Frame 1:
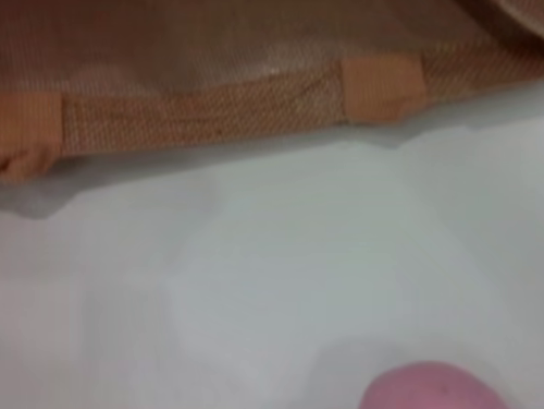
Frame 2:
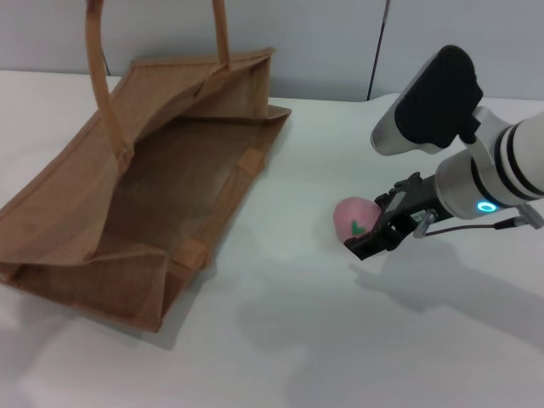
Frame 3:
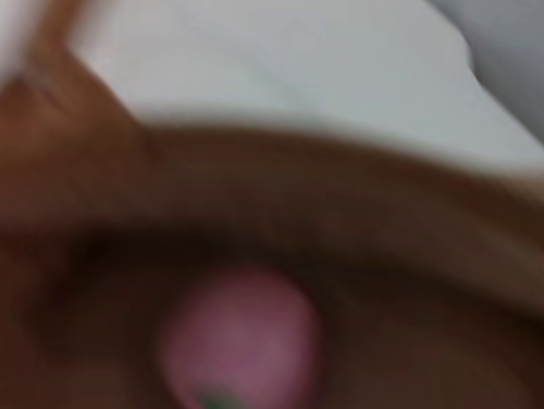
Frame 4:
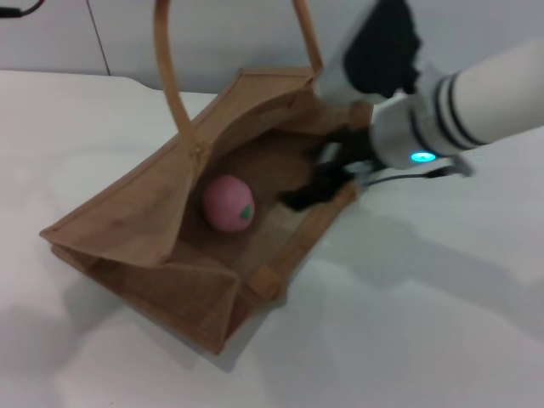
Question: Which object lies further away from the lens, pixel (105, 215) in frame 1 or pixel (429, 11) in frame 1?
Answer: Pixel (429, 11) in frame 1

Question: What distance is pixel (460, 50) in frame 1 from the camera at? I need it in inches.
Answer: 12.0 inches

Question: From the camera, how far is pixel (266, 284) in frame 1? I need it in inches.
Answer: 10.1 inches

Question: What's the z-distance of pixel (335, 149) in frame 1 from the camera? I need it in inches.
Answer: 11.6 inches

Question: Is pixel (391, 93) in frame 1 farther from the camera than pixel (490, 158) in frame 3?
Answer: No

